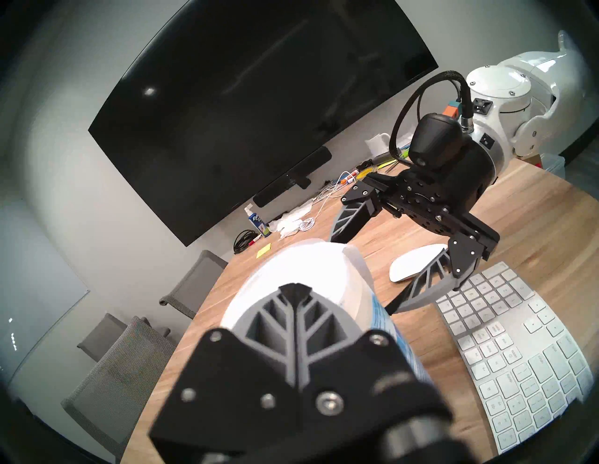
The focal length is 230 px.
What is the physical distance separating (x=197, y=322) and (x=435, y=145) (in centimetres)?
93.1

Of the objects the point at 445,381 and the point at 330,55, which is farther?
the point at 330,55

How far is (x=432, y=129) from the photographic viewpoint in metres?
0.157

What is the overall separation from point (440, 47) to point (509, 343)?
53.89 inches

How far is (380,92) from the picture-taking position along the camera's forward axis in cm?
95.2

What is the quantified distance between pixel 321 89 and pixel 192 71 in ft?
2.012

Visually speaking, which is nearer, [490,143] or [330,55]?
[490,143]

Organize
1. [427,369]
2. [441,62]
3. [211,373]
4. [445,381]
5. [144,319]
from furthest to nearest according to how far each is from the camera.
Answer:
[144,319]
[441,62]
[427,369]
[445,381]
[211,373]

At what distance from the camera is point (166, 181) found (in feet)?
3.979

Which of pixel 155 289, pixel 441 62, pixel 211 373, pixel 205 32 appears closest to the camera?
pixel 211 373

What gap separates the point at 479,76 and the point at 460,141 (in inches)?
4.85

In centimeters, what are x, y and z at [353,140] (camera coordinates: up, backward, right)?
(46.8, -115.5, 28.5)

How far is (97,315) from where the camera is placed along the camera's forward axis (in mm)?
1815

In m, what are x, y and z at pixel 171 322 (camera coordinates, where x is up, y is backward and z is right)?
(-0.823, -1.919, -1.137)

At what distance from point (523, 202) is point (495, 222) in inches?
2.55

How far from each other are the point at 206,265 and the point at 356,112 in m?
1.078

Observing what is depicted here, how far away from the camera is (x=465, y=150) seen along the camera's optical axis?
18.1cm

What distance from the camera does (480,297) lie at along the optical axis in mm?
256

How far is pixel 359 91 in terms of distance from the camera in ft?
3.145

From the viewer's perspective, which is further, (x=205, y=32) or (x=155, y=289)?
(x=155, y=289)

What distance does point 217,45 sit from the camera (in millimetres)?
906

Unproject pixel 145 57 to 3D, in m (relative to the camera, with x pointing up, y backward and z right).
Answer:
(0.863, -0.933, -0.761)

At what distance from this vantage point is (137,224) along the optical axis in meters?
1.512
